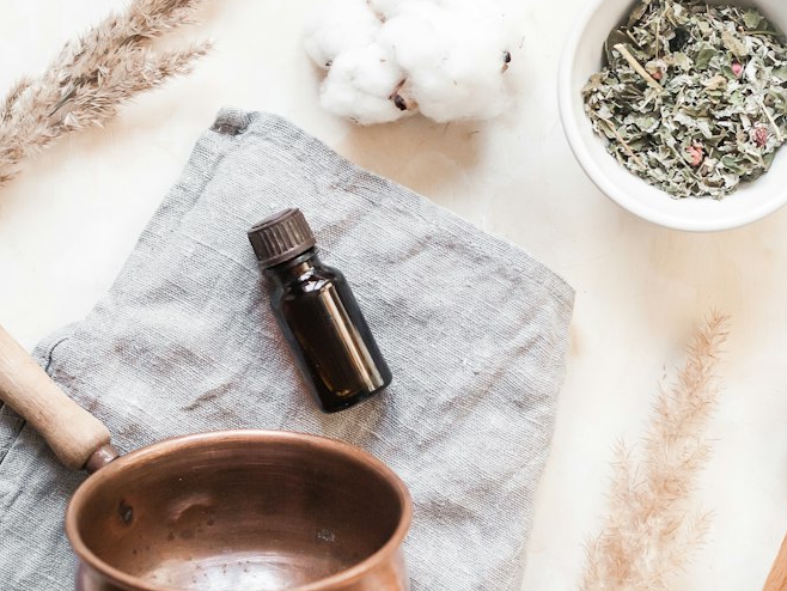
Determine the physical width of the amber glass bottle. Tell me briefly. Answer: I'd estimate 2.6 centimetres.
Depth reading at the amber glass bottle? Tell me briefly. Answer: That's 44.6 centimetres.
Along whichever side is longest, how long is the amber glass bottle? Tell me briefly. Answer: That's around 6.6 centimetres.
